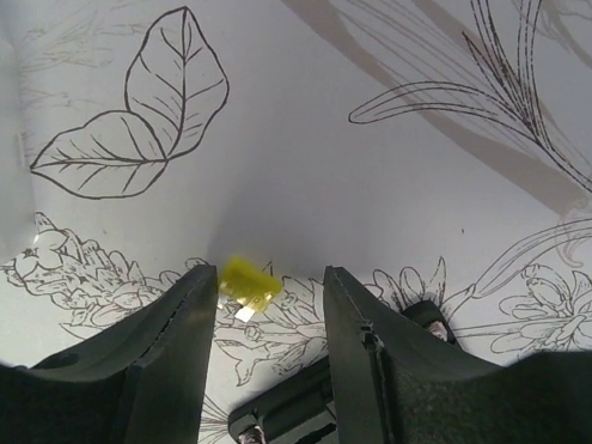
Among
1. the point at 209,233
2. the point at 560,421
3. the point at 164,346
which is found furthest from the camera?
the point at 209,233

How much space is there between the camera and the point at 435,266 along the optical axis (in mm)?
161

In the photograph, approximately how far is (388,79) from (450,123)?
0.02 meters

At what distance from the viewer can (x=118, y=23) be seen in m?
0.13

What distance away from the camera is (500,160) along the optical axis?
15.3cm

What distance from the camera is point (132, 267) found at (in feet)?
0.49

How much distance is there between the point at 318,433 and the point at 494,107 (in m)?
0.12

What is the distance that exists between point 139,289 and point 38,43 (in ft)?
0.26

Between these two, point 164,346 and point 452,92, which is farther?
point 452,92

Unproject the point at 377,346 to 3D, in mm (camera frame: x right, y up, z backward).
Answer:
(15, -22, -85)

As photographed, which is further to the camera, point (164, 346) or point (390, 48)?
point (390, 48)

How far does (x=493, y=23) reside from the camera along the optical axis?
14.0cm

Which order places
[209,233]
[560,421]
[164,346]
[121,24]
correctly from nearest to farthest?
[560,421]
[164,346]
[121,24]
[209,233]

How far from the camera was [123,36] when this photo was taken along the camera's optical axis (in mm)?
129

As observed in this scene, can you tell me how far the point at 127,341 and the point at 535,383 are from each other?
0.07 meters

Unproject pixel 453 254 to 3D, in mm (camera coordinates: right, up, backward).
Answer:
(53, -11, -161)

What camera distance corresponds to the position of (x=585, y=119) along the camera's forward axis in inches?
5.99

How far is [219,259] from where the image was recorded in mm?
151

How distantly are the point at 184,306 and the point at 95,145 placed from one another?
0.209 ft

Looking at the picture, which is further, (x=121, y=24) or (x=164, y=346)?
(x=121, y=24)

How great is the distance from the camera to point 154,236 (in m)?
0.15

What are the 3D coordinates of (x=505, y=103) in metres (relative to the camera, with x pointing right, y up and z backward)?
(0.065, 0.037, -0.148)
